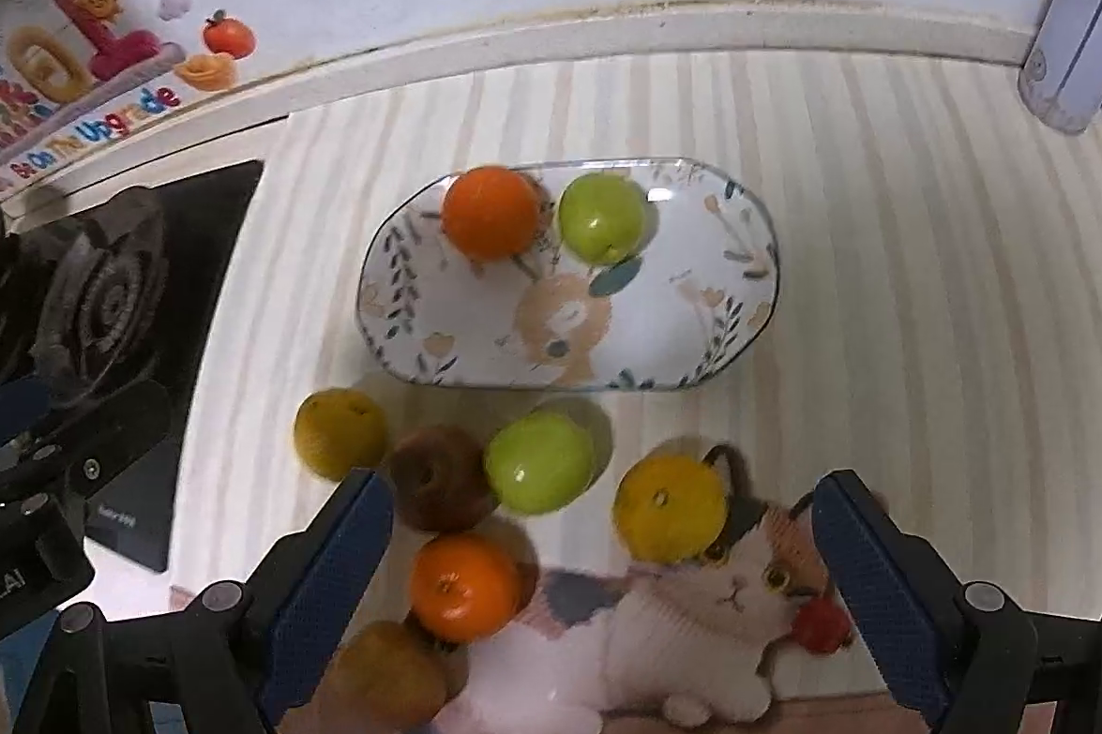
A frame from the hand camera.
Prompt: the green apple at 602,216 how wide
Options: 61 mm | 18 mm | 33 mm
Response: 61 mm

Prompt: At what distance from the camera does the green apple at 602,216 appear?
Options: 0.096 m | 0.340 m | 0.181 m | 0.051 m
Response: 0.340 m

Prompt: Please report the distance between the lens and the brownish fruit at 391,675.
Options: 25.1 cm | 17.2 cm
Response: 25.1 cm

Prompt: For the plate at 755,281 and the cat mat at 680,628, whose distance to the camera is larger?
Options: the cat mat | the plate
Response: the plate

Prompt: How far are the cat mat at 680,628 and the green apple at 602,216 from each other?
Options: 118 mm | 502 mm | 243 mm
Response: 243 mm

